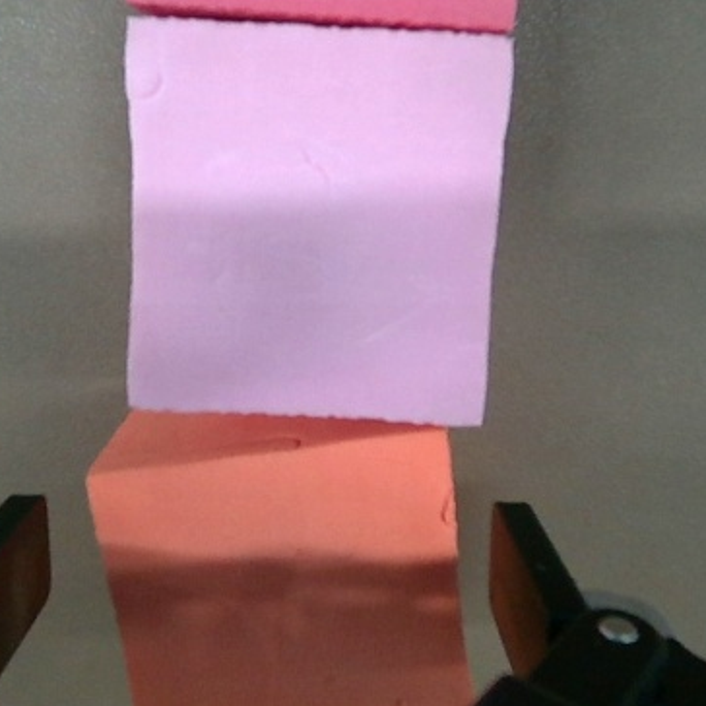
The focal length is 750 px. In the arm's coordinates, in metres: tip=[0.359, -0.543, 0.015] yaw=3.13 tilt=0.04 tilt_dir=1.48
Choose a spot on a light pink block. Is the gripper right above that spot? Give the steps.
Light pink block: at (309, 224)
Spot straight below the gripper: (271, 538)
Offset right in the image ≈ 0.011 m
Offset up in the image ≈ 0.072 m
Image right, in the arm's axes = (cos(yaw), sin(yaw)) = (cos(3.13), sin(3.13)) = (-1.000, 0.012)
Image up, in the arm's axes = (-sin(yaw), cos(yaw)) = (-0.012, -1.000)
Move = offset right × image right + offset up × image up = 0.011 × (-1.000, 0.012) + 0.072 × (-0.012, -1.000) = (-0.012, -0.072) m
Goal = tip + move = (0.359, -0.543) + (-0.012, -0.072) = (0.347, -0.615) m
Distance to move = √((-0.012)² + (-0.072)²) = 0.073 m
Lined up (within 0.02 m)? 0.073 ≥ 0.02, so no
